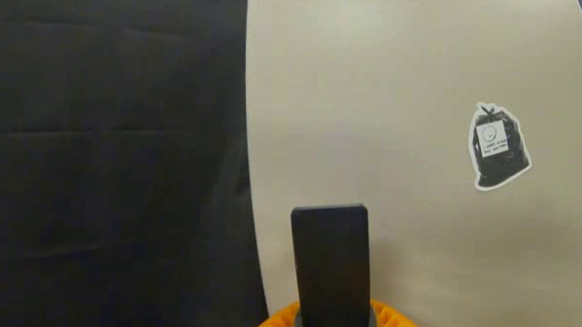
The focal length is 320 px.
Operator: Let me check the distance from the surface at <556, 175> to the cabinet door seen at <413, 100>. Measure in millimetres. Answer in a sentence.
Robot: The vector from the surface at <556, 175> to the cabinet door seen at <413, 100> has a length of 107 mm.
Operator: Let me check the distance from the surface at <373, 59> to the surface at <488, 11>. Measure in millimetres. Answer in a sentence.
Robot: The vector from the surface at <373, 59> to the surface at <488, 11> has a length of 89 mm.
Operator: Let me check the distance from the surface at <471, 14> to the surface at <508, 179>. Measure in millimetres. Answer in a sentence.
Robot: The vector from the surface at <471, 14> to the surface at <508, 179> has a length of 123 mm.
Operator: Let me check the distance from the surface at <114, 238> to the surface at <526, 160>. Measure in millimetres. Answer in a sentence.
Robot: The vector from the surface at <114, 238> to the surface at <526, 160> has a length of 907 mm.
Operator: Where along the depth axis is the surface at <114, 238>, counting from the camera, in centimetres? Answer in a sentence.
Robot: The distance between the lens and the surface at <114, 238> is 74.6 cm.
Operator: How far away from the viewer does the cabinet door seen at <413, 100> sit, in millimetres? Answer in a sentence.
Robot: The z-distance from the camera to the cabinet door seen at <413, 100> is 178 mm.
